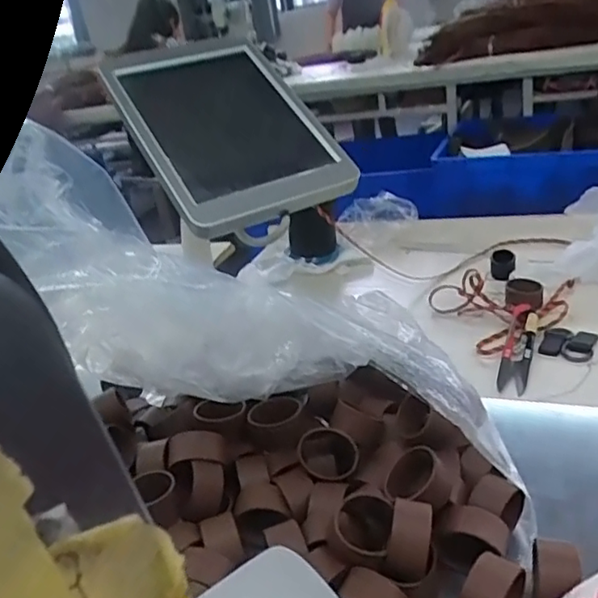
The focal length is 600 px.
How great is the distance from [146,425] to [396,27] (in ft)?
8.145

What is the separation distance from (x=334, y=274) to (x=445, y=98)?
2.085 meters

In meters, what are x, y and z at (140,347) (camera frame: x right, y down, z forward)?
(-0.087, 0.027, 0.331)

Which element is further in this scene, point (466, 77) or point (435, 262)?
point (466, 77)

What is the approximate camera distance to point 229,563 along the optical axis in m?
0.302

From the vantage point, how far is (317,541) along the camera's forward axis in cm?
30.2

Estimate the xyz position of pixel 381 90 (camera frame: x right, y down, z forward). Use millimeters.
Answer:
(334, -851, 2459)

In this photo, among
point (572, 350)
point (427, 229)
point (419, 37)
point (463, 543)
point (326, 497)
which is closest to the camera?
point (463, 543)

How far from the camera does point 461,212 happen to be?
86.91 inches

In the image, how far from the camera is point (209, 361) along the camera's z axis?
334mm

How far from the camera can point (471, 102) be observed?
2557mm

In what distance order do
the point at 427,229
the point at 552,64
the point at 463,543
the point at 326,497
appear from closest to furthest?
the point at 463,543 < the point at 326,497 < the point at 427,229 < the point at 552,64

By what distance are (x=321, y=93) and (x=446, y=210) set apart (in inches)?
32.87

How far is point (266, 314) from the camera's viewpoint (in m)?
0.349

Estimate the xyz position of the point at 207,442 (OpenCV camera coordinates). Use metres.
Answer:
(-0.053, 0.083, 0.350)

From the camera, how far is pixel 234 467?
35.5 centimetres

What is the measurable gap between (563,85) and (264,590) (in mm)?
2432

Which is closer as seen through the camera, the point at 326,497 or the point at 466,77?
the point at 326,497

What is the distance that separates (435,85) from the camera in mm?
2506

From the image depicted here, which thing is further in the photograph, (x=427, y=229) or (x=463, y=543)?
(x=427, y=229)

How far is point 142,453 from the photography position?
36.3 centimetres

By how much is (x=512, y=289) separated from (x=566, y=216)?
0.164 metres

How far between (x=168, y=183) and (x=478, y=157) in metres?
1.782
